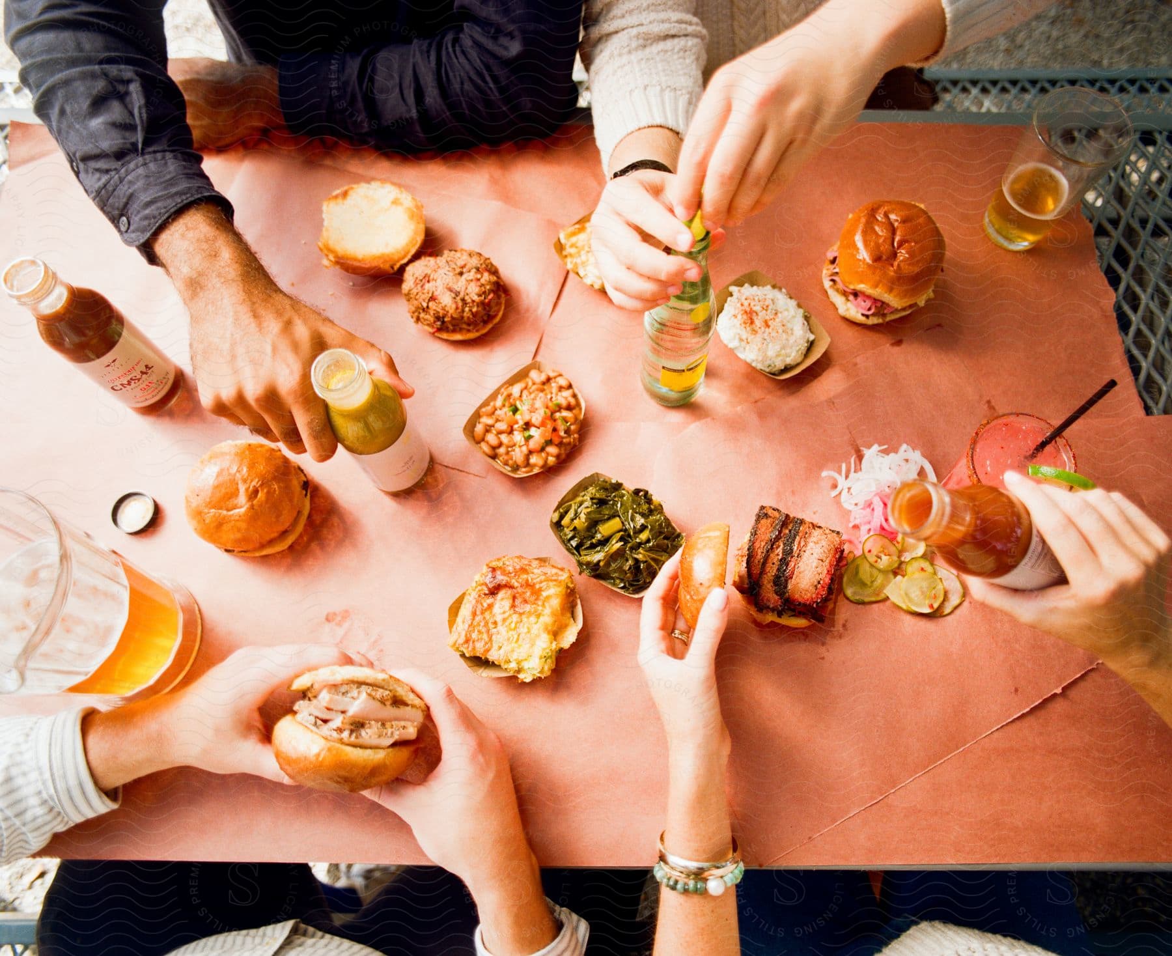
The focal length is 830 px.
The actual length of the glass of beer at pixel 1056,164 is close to 15.4 cm.
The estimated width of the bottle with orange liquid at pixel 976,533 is 5.5 cm.
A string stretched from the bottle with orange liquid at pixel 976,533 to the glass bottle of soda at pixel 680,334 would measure 26.5 cm.
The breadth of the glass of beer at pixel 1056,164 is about 6.9 cm.
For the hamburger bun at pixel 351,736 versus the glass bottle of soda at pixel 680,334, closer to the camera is the hamburger bun.
